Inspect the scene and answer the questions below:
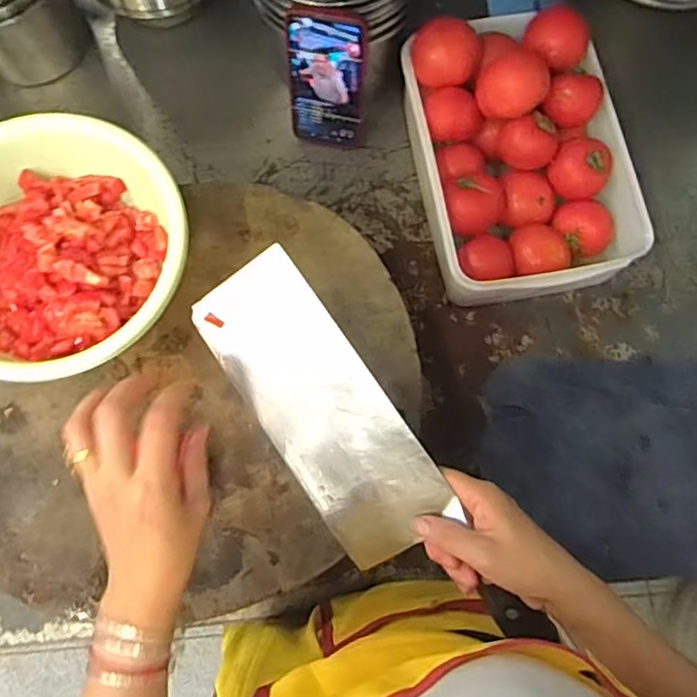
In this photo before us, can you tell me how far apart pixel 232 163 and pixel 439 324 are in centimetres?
29.8

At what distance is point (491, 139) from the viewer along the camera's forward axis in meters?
0.644

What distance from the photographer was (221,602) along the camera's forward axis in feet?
1.658

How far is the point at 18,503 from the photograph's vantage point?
52.8 cm

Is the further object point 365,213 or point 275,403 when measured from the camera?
point 365,213

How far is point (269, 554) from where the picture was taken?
20.25 inches

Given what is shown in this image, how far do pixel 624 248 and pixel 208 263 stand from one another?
0.413 m

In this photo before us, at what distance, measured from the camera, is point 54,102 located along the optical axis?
2.417ft

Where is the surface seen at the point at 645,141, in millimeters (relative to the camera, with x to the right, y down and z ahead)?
(340, -238, 705)

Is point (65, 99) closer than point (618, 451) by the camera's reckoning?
No

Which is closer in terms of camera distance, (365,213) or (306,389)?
(306,389)

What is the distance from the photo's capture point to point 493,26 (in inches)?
25.29

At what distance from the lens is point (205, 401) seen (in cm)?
54.8

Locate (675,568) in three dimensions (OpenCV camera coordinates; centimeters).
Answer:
(31.2, 21.0, 58.8)

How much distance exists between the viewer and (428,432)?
2.041ft

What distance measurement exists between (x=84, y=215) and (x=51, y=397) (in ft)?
0.546

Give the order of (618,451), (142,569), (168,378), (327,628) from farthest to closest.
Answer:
(618,451)
(168,378)
(327,628)
(142,569)

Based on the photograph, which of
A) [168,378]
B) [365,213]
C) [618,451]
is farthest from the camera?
[365,213]

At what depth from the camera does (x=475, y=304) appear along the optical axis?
2.146 ft

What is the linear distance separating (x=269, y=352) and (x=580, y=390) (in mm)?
353

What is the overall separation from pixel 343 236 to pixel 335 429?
0.733ft

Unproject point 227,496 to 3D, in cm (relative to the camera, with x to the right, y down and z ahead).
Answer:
(-10.4, 12.7, 52.9)

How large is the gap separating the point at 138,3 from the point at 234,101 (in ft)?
0.496
